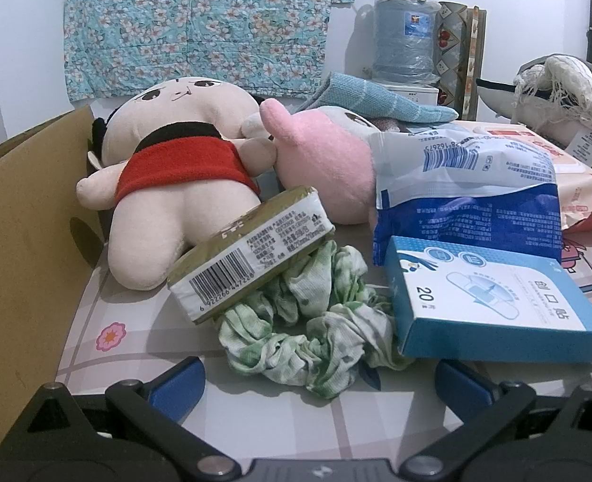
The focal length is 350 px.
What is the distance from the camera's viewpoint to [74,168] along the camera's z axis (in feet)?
0.766

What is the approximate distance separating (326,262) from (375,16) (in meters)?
1.594

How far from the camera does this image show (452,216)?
18.4 centimetres

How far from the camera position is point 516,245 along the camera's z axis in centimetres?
18.1

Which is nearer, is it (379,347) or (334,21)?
(379,347)

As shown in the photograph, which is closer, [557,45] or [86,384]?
[86,384]

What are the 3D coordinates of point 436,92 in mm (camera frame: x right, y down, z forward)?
(639, -709, 1471)

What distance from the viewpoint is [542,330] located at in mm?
112

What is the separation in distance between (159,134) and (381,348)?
0.642 ft

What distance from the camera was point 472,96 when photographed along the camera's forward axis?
153.3cm

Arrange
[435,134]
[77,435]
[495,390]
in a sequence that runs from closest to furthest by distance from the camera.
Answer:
[77,435] → [495,390] → [435,134]

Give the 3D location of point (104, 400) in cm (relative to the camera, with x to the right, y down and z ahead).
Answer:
(-5.4, 4.2, 8.1)

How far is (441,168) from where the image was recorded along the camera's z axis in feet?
0.616

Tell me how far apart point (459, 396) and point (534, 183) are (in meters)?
0.150

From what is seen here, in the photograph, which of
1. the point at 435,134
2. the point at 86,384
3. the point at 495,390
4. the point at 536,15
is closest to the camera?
the point at 495,390

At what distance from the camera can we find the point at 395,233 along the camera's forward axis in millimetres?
194

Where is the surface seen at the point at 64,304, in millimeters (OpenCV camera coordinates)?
(-150, 37, 192)

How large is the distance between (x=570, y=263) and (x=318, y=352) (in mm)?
191

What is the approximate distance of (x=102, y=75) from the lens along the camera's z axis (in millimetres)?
1346

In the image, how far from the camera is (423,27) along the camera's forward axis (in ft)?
4.198

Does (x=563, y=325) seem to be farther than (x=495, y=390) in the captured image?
Yes

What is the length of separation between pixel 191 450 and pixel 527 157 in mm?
225

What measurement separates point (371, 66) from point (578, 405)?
1696 millimetres
